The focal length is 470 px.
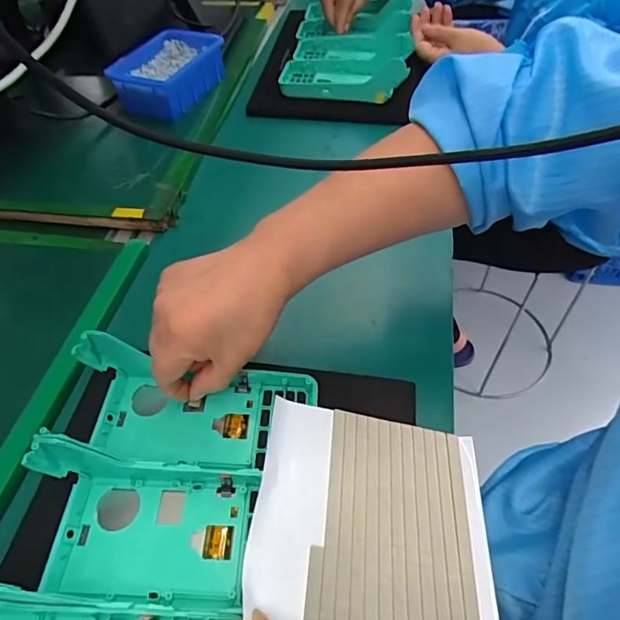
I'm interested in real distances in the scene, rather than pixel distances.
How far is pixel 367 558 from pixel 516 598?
0.358 ft

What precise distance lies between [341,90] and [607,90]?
42.6cm

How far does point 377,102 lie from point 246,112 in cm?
17.6

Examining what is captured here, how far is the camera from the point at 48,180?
2.019 feet

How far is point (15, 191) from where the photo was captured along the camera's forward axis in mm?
621

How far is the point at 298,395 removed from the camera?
1.164 ft

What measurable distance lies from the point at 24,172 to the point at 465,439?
0.619 metres

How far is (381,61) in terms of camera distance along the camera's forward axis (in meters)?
0.619

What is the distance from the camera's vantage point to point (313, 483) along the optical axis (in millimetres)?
299

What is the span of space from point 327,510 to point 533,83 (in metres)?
0.280

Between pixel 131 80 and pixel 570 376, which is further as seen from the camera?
pixel 570 376

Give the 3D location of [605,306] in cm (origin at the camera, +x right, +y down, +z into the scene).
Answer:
(70.3, -0.9, 114.0)

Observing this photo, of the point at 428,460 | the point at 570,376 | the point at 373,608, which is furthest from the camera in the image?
the point at 570,376

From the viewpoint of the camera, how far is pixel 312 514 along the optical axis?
0.287 m

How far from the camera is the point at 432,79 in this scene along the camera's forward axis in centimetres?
32.1

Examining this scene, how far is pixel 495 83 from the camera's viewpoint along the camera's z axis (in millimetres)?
278

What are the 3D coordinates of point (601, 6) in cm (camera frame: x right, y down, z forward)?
(32.8, -34.2, 52.8)

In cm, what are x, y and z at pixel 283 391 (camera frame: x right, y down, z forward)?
(-2.1, 6.2, 35.7)

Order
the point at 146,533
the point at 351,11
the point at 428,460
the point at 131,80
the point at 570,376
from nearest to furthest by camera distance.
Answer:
the point at 146,533
the point at 428,460
the point at 131,80
the point at 351,11
the point at 570,376

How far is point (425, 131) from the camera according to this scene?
0.299 metres

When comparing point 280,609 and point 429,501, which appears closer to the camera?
point 280,609

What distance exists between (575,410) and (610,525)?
1.117 metres

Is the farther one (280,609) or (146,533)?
(146,533)
